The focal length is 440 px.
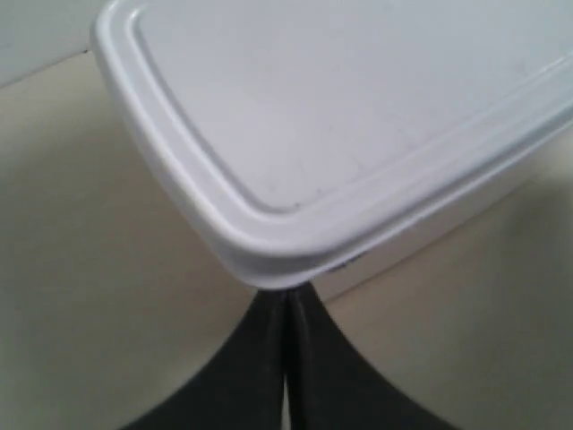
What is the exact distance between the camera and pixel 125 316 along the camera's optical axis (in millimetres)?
165

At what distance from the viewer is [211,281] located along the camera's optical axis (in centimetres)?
17.0

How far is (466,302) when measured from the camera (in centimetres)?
16.1

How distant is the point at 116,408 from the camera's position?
149mm

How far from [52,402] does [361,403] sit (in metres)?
0.131

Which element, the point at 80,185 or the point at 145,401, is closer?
the point at 145,401

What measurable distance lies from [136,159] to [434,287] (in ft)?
0.455

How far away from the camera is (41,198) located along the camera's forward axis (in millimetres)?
193

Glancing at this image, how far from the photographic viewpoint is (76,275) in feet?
0.572

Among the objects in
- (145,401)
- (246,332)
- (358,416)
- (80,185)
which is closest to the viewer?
(358,416)

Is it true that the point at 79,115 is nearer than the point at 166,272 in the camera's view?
No

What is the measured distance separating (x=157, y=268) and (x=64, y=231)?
1.75 inches

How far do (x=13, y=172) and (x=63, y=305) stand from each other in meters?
0.072

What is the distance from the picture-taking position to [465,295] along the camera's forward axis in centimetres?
16.2

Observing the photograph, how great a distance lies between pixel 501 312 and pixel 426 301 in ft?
0.085

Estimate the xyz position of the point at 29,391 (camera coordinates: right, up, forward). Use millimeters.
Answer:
(-88, -68, 153)

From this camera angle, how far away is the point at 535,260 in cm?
16.7

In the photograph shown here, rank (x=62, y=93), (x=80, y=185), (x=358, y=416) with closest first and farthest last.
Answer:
(x=358, y=416) < (x=80, y=185) < (x=62, y=93)

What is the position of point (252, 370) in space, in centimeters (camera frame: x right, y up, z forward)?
(-0.5, -2.9, 7.4)

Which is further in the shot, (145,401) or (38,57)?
(38,57)

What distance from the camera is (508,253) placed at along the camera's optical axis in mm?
169

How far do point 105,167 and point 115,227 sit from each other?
33mm

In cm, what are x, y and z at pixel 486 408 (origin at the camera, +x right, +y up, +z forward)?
(6.5, -6.8, 14.3)
